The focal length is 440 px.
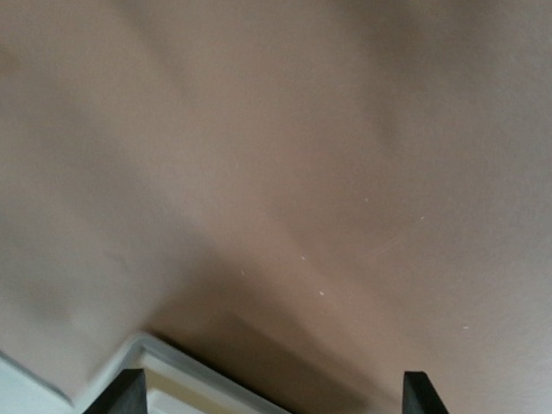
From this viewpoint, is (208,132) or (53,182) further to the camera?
(53,182)

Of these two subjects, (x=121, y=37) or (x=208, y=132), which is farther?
(x=208, y=132)

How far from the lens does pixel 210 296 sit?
357mm

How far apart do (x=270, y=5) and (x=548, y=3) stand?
0.325 ft

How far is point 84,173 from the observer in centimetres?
30.2

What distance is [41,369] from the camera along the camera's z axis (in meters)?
0.741

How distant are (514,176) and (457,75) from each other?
0.054 meters

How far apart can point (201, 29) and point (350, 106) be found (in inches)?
2.86

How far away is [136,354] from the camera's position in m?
0.428

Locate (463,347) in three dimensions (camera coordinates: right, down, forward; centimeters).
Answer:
(12.7, 9.5, 28.3)

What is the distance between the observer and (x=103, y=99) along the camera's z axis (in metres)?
0.247

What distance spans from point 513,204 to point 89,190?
0.268 metres

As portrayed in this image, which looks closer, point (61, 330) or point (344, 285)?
point (344, 285)

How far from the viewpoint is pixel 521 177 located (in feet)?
0.606

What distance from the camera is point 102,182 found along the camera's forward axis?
301 millimetres

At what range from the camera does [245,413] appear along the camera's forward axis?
456mm

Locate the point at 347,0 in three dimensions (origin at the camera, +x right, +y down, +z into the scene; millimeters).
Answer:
(27, -77, 164)

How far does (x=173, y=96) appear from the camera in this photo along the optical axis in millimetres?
227

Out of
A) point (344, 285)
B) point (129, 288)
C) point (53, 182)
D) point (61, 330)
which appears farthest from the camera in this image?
point (61, 330)

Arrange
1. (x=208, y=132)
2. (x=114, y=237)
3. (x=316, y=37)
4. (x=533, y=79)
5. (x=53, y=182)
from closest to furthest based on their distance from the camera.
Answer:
1. (x=533, y=79)
2. (x=316, y=37)
3. (x=208, y=132)
4. (x=53, y=182)
5. (x=114, y=237)

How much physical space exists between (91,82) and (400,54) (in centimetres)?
16.4

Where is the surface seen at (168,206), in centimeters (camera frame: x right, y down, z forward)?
(-7.1, 0.0, 29.4)

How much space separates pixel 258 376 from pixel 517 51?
0.383 meters
